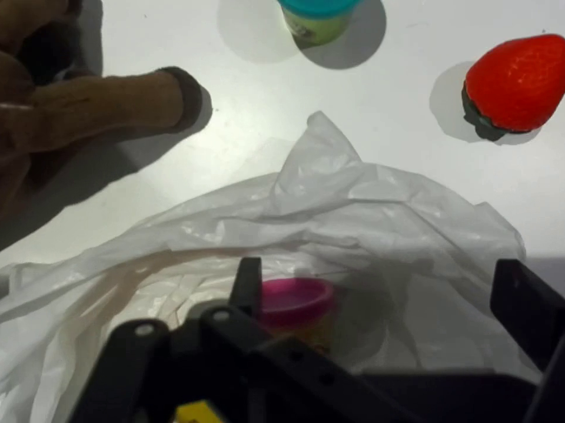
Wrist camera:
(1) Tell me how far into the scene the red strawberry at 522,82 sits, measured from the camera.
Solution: Approximately 7.7 in.
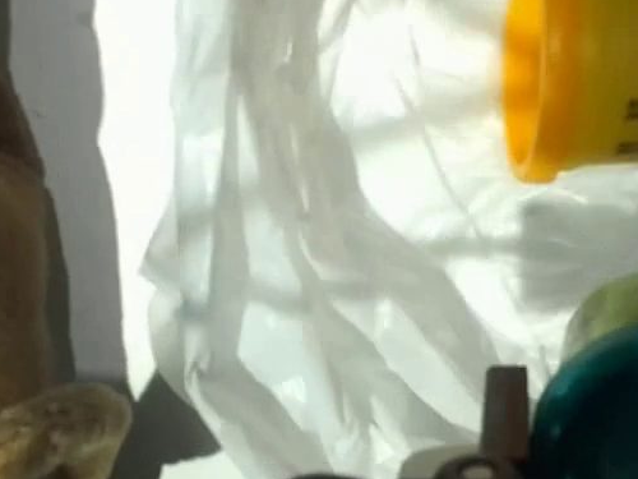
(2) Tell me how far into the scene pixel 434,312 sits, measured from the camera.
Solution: Approximately 9.7 in.
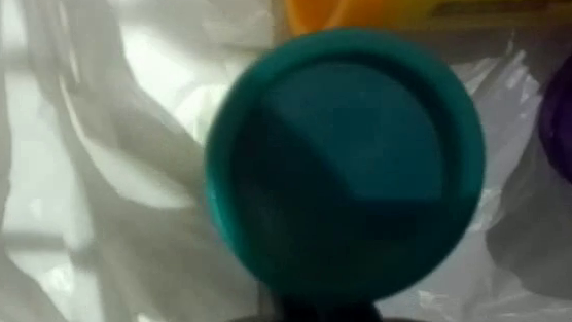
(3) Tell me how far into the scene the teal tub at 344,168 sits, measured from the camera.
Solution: Approximately 5.4 in.
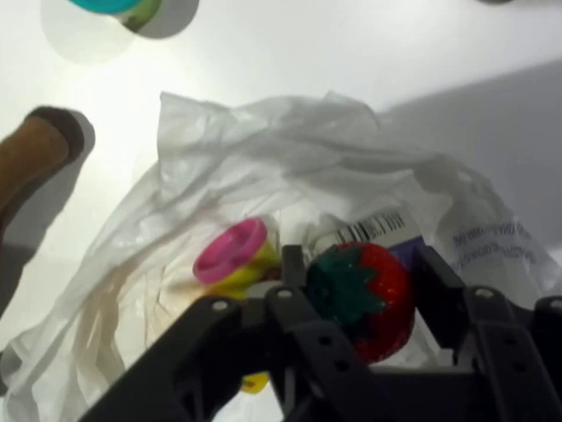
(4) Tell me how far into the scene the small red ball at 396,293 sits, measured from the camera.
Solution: Approximately 5.9 in.
